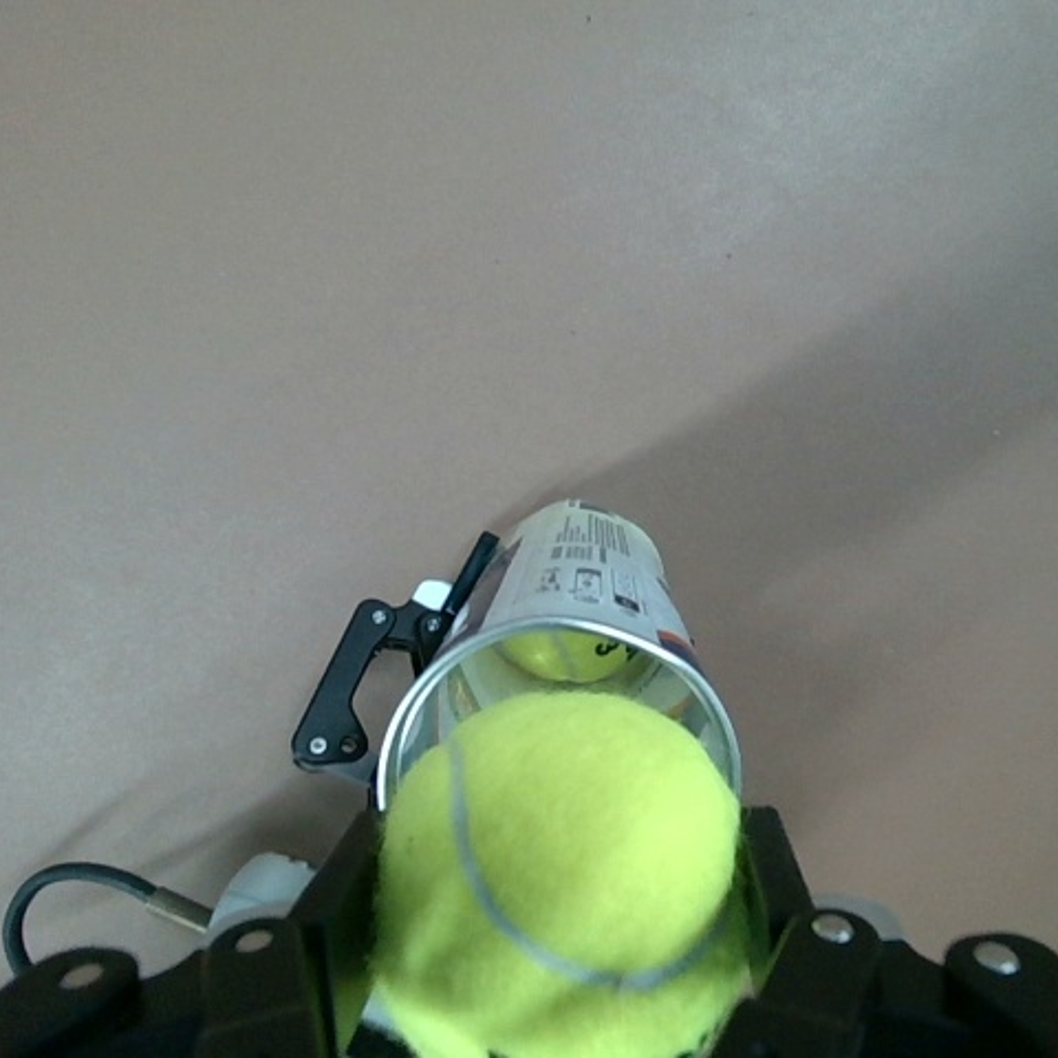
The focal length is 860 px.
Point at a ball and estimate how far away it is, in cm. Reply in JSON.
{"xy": [558, 884], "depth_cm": 11.9}
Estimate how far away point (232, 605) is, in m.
0.376
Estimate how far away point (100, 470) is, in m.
0.363
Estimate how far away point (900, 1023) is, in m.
0.101
